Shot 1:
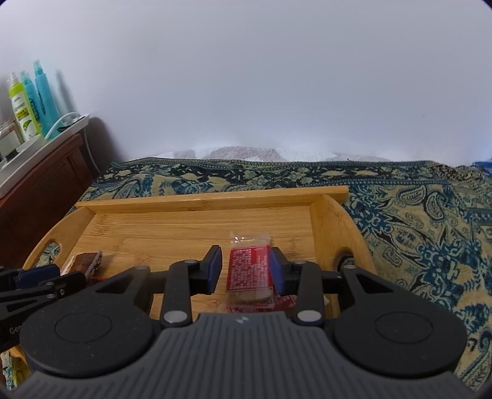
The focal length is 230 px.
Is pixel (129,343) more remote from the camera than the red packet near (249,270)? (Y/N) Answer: N.
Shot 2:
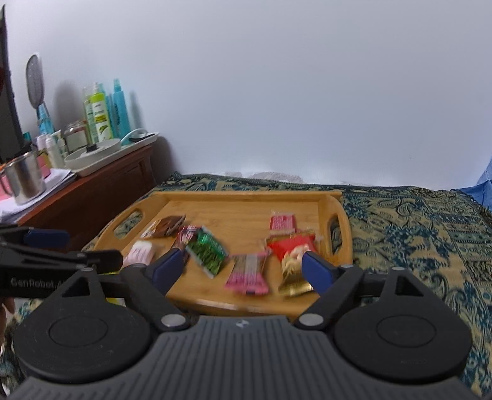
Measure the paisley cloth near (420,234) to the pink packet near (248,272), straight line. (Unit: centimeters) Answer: 26.4 centimeters.
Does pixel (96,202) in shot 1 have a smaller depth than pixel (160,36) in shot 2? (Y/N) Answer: Y.
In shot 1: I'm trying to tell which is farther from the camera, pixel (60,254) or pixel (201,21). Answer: Pixel (201,21).
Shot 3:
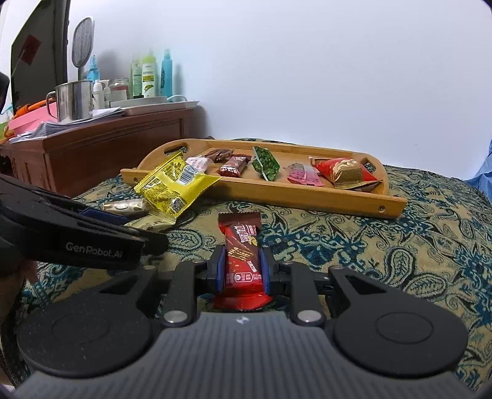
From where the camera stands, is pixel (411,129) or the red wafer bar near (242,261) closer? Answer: The red wafer bar near (242,261).
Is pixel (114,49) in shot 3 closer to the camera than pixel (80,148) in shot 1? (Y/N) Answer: N.
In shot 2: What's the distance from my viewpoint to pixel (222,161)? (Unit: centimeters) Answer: 64.6 centimeters.
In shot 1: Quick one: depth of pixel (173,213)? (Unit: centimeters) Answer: 26.0 centimeters.
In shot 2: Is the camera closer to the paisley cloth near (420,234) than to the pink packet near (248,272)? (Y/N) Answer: N.
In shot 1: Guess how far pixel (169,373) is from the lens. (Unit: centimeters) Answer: 3.5 centimeters.
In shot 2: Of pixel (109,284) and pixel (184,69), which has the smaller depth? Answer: Pixel (109,284).
